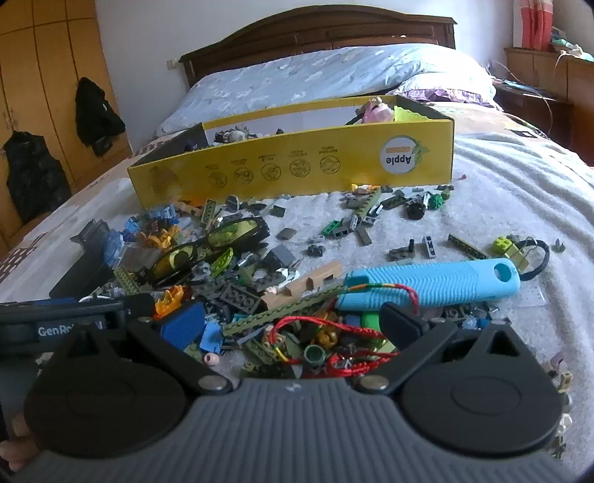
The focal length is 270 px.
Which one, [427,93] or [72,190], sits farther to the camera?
[72,190]

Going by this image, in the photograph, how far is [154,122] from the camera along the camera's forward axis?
2.24 metres

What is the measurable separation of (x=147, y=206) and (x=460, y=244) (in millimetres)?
463

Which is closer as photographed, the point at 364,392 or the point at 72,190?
the point at 364,392

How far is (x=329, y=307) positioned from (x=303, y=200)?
20.9 cm

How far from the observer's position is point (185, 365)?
2.47 inches

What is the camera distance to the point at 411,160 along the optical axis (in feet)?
1.11

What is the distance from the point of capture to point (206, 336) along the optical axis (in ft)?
0.65

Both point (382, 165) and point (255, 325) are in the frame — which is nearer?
point (255, 325)

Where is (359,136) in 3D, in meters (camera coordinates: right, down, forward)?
(0.083, -0.126, 0.330)

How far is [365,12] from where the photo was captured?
143.9 centimetres

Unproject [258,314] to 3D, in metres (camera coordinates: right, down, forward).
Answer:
(-0.027, 0.061, 0.206)

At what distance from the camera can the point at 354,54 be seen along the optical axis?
1.26 metres

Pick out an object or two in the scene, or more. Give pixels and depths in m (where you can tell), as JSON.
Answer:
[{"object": "long yellow cardboard box", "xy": [297, 167], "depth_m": 0.368}, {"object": "heap rest yellow-lensed sunglasses", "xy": [208, 245], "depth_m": 0.272}, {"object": "red cord", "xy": [355, 330]}, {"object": "light-blue ribbed handle", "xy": [431, 286], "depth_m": 0.173}]

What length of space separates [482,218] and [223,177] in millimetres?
348

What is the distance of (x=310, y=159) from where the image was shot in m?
0.36

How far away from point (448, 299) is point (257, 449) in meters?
0.17

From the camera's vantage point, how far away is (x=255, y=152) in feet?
1.17
